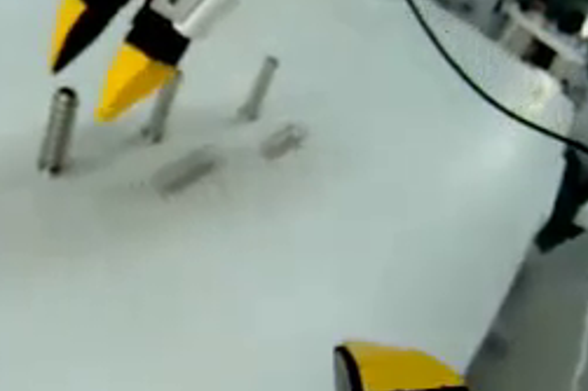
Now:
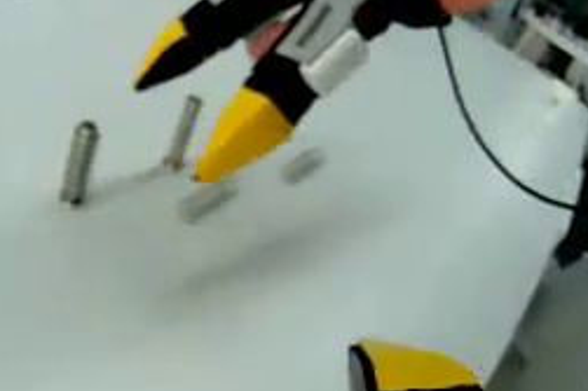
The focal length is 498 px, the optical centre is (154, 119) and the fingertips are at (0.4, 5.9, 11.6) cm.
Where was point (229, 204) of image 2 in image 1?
[207, 177]
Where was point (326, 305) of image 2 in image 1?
[308, 281]
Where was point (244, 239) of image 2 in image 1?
[223, 212]
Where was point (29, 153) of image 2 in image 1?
[4, 122]
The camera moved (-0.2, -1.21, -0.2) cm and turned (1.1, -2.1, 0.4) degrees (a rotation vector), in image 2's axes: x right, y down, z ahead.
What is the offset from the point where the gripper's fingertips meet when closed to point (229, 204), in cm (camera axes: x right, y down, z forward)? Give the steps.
Same point in image 1: (207, 177)
Lens distortion: small
Without the rotation = (207, 177) rotated by (-1.1, 2.1, -0.4) degrees = (226, 187)
Disparity in y = 187 - 204 = -17 px
Pixels from centre = 187 - 119 = 68 px
Depth = (focal length * move down - pixels from centre * move ahead) / disparity = (498 * (-1.21) - 68 * (-0.2)) / (-17) = (-602.58 - (-13.6)) / (-17) = -588.98 / (-17) = 34.6 cm
Right of the camera ≈ 5.3 cm
Down from the camera ≈ 6.1 cm
Offset = (right, down, depth) - fingertips = (5.3, 6.1, 34.6) - (0.4, 5.9, 11.6) = (4.9, 0.2, 23.0) cm
Between the fingers? no
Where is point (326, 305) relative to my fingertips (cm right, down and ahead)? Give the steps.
Same point in image 1: (308, 281)
Lens distortion: too large to triangulate
Depth ≈ 28.4 cm
Right of the camera ≈ 10.8 cm
Down from the camera ≈ 11.7 cm
Offset = (right, down, depth) - fingertips = (10.8, 11.7, 28.4) - (0.4, 5.9, 11.6) = (10.4, 5.8, 16.8) cm
Between the fingers? no
